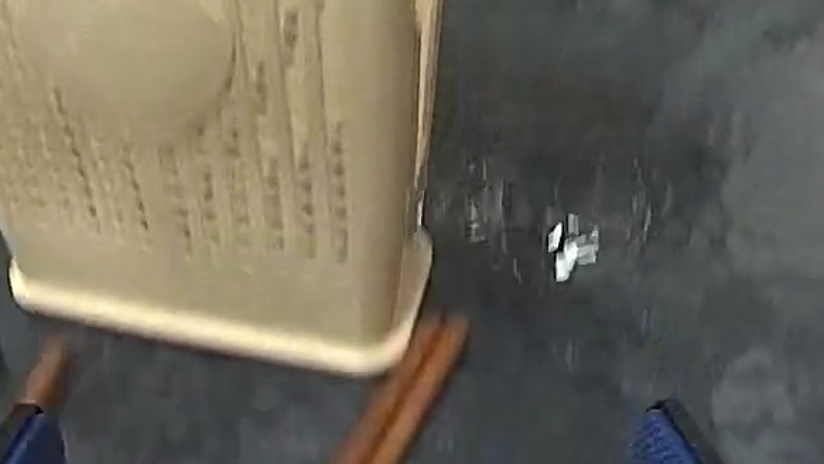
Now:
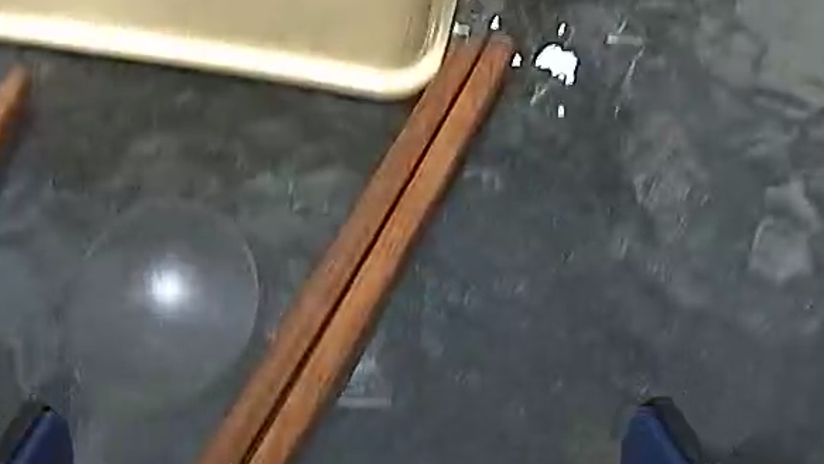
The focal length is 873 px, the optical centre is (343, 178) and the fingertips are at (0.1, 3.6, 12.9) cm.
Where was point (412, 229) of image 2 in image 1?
out of view
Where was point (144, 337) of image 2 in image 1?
out of view
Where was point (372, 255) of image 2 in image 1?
out of view
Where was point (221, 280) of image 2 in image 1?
out of view
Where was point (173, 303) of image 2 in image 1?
out of view
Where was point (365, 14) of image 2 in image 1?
[341, 305]
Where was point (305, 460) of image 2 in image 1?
out of view
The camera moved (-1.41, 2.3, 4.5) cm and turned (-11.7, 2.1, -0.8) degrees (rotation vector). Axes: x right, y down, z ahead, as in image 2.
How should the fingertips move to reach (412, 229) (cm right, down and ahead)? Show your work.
Same point in image 1: out of view, so can't triangulate
Depth by eye: about 17.7 cm
Right of the camera = (x - centre x) * depth / focal length = (412 - 343) * 17.7 / 873 = 1.4 cm
Down from the camera = (y - centre y) * depth / focal length = (229 - 178) * 17.7 / 873 = 1.0 cm
Offset = (right, down, depth) - fingertips = (1.4, 1.0, 17.7) - (0.1, 3.6, 12.9) = (1.3, -2.6, 4.8) cm
Would closing now pinch that exact spot? no
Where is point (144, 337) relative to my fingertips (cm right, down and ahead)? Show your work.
Same point in image 1: out of view, so can't triangulate
Depth by eye: about 15.9 cm
Right of the camera = (x - centre x) * depth / focal length = (144 - 343) * 15.9 / 873 = -3.6 cm
Down from the camera = (y - centre y) * depth / focal length = (337 - 178) * 15.9 / 873 = 2.9 cm
Offset = (right, down, depth) - fingertips = (-3.6, 2.9, 15.9) - (0.1, 3.6, 12.9) = (-3.7, -0.7, 3.0) cm
Would closing now pinch that exact spot? no
